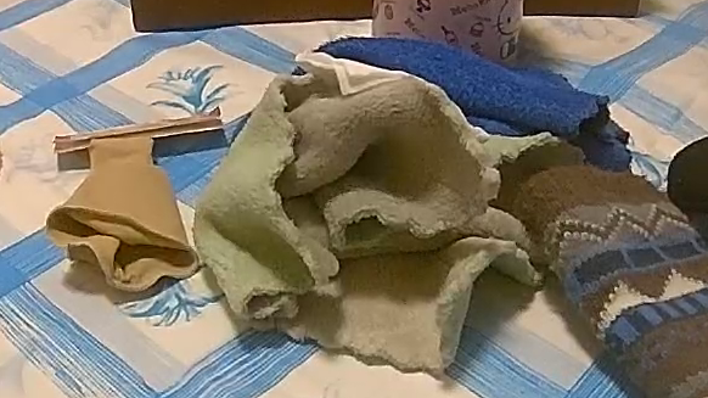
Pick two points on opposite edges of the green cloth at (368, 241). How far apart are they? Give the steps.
Physical size: about 10.9 cm
Edges: (338, 349), (414, 78)
Apparent size = sqrt((414 - 338)^2 + (349 - 78)^2) = 281 px
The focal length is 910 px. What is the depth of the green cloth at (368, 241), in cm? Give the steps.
Distance from the camera = focal length * physical size / apparent size = 910 * 10.9 / 281 = 35.3 cm
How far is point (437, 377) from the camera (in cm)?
34.9
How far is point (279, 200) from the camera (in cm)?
33.2
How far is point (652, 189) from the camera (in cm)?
39.7
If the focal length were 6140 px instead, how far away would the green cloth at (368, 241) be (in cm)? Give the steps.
Distance from the camera = focal length * physical size / apparent size = 6140 * 10.9 / 281 = 238.2 cm
